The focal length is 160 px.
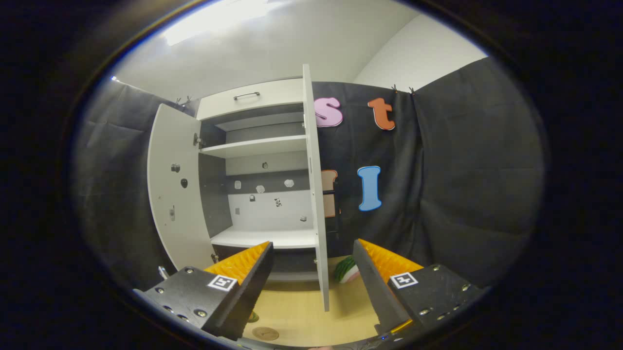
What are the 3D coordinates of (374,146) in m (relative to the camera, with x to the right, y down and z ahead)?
(0.388, -0.230, 0.907)

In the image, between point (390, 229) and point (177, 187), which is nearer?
point (177, 187)

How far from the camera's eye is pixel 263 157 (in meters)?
0.808

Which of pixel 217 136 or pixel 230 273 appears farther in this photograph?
pixel 217 136

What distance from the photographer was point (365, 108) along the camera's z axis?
0.898m

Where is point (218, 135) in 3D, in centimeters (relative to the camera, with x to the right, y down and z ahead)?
(-49.9, -26.0, 69.8)

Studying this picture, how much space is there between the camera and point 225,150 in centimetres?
59.1

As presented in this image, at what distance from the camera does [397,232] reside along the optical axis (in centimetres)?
93.1

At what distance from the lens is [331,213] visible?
918mm

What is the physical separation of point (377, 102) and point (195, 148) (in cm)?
111.6

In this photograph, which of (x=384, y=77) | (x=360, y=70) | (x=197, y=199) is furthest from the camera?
(x=360, y=70)

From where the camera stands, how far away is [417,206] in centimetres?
91.0

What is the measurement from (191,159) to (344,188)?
0.810m

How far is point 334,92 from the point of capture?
0.898 m

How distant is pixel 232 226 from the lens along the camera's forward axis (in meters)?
0.779

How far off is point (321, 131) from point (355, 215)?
0.617 metres

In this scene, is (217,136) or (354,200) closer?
(217,136)

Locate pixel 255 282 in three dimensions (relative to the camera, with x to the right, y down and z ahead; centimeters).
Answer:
(-4.0, 8.4, 8.2)

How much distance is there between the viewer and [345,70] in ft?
5.748

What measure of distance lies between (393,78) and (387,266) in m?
1.738

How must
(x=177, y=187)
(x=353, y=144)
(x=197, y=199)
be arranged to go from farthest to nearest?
(x=353, y=144) > (x=197, y=199) > (x=177, y=187)

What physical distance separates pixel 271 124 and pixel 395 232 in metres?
1.124

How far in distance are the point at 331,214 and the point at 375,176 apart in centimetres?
38.0
